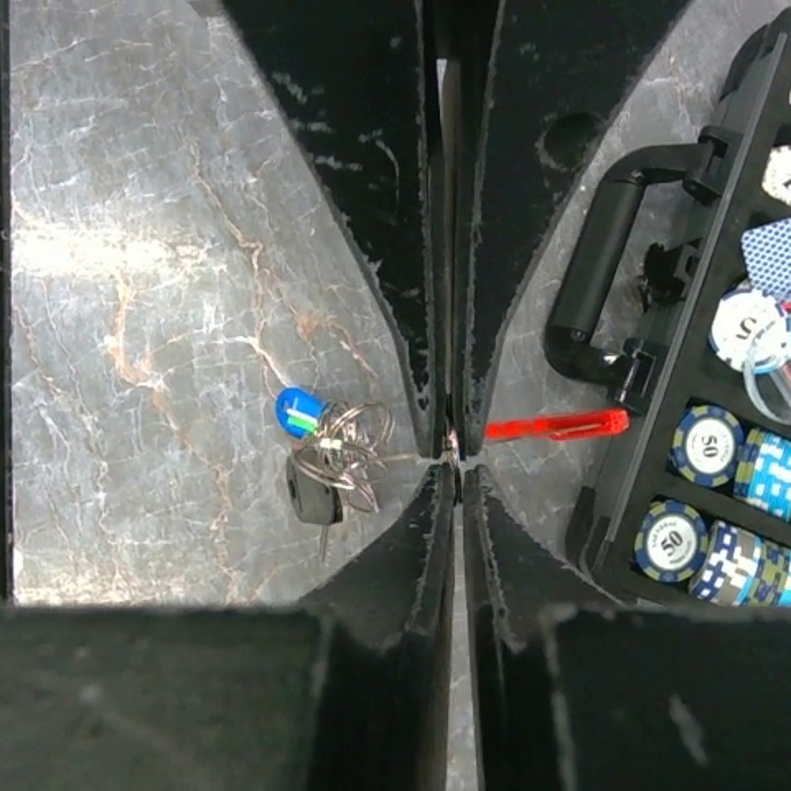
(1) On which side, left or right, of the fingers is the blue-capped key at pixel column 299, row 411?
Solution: left
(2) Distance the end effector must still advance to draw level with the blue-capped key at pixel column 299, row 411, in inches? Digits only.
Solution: 5.2
